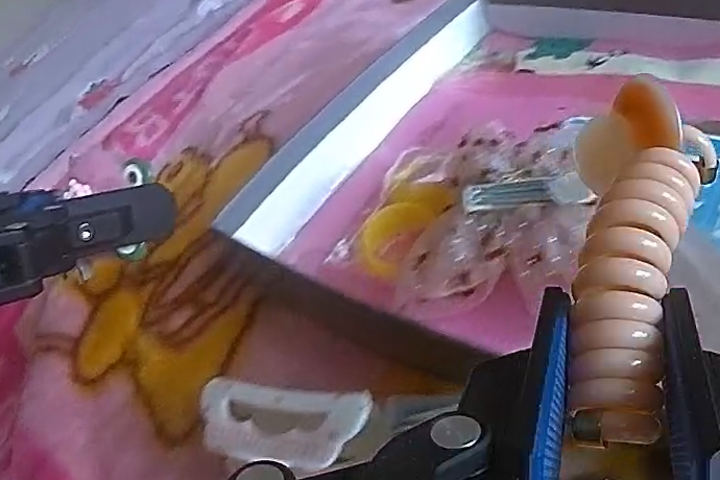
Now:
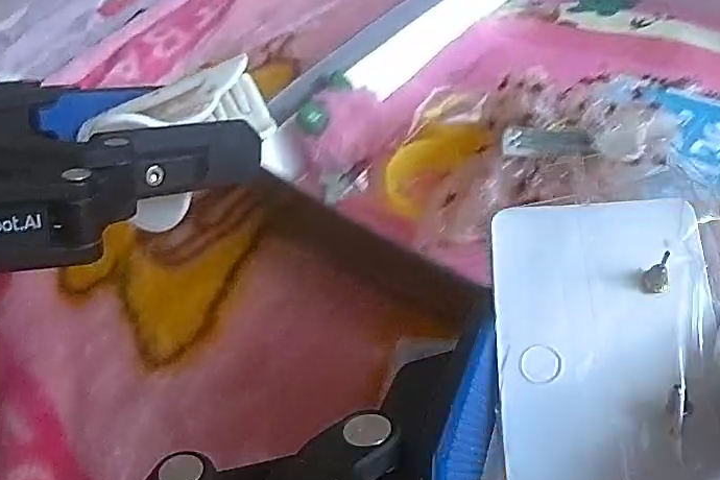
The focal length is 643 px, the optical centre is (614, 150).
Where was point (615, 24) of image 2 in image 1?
[571, 66]
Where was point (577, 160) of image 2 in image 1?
[534, 208]
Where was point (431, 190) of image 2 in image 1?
[405, 251]
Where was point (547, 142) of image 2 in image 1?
[504, 195]
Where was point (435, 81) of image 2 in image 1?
[403, 144]
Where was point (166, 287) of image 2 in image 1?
[175, 368]
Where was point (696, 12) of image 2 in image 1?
[649, 43]
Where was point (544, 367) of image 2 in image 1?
hidden
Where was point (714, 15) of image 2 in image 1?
[666, 44]
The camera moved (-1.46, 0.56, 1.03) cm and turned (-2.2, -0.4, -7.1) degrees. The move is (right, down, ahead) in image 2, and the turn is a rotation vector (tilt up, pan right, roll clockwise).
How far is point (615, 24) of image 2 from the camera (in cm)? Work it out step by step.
Same point in image 1: (571, 66)
Lens distortion: small
With the camera's turn undone = (571, 66) rotated by (2.2, 0.4, 7.1) degrees = (588, 36)
Shift in x = 588 − 615 = -27 px
Pixels from centre = 588 − 614 = -26 px
Depth = (focal length × move right − pixels from centre × move ahead) ÷ shift = (643 × (-1.46) − (-26) × 1.03) ÷ (-27) = (-938.78 − (-26.78)) ÷ (-27) = -912 ÷ (-27) = 33.8 cm
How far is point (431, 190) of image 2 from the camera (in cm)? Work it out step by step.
Same point in image 1: (405, 251)
Lens distortion: too large to triangulate
Estimated depth ≈ 23.2 cm
